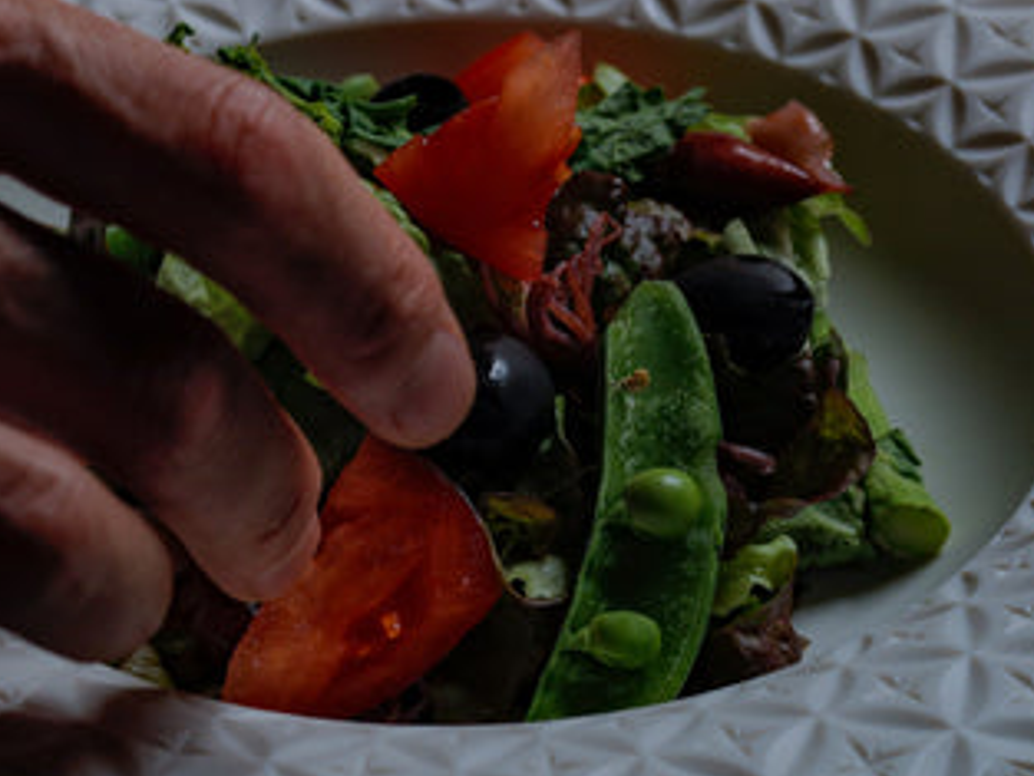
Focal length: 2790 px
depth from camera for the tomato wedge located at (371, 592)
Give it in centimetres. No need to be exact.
Its depth is about 41 cm.

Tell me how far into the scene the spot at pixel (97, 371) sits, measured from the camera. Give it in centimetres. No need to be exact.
It's 34 cm away.

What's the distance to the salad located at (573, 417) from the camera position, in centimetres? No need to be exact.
46 cm.

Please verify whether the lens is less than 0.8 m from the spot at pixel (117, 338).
Yes.

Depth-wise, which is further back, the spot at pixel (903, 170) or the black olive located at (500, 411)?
The spot at pixel (903, 170) is more distant.

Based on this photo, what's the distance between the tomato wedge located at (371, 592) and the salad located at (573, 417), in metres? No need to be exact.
0.06 m or so.

